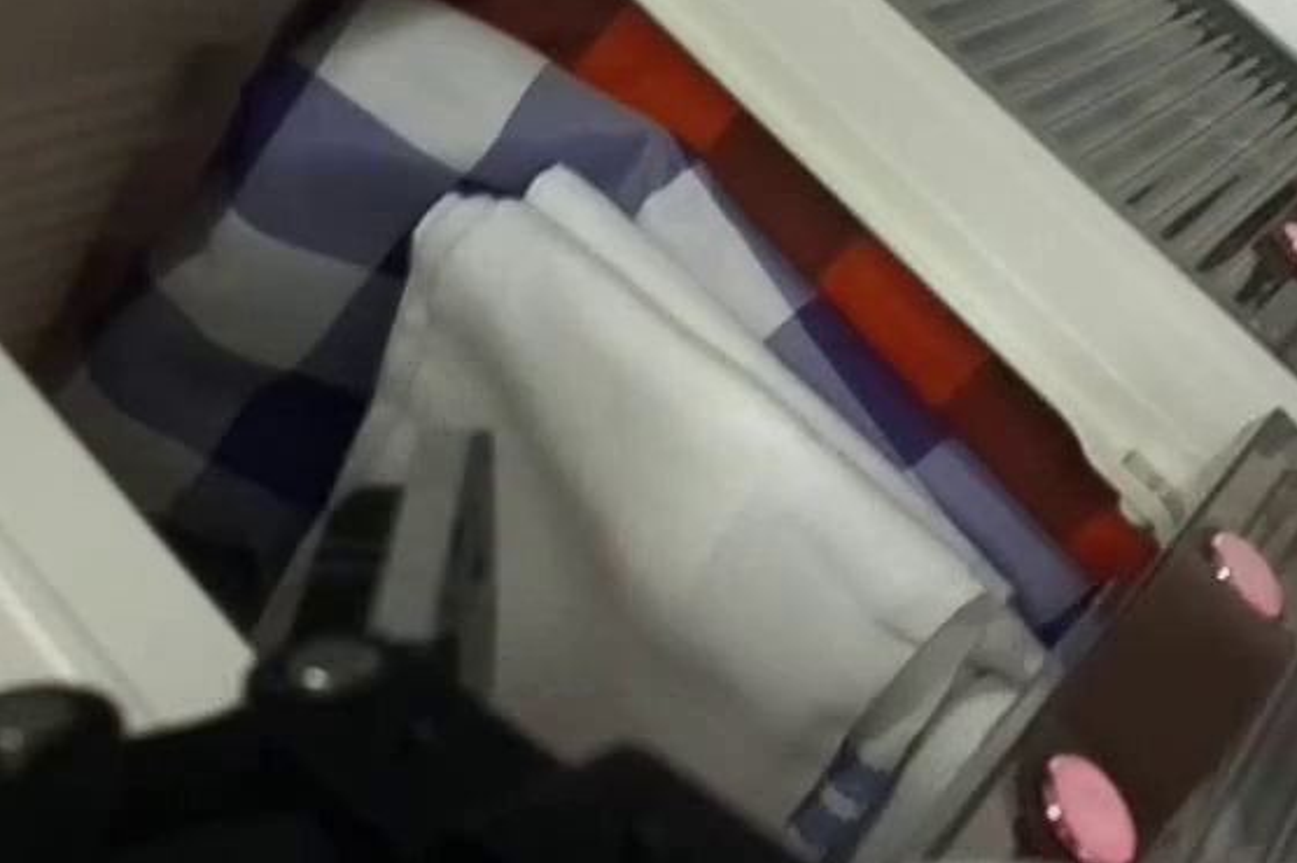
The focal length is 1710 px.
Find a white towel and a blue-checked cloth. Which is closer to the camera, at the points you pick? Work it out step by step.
White towel: pixel (731, 581), depth ≈ 37.3 cm
Blue-checked cloth: pixel (409, 110), depth ≈ 41.4 cm
Compare the depths: 37.3 < 41.4
Closer: white towel
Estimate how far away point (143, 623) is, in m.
0.194
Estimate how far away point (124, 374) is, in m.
0.451
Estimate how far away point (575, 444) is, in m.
0.392
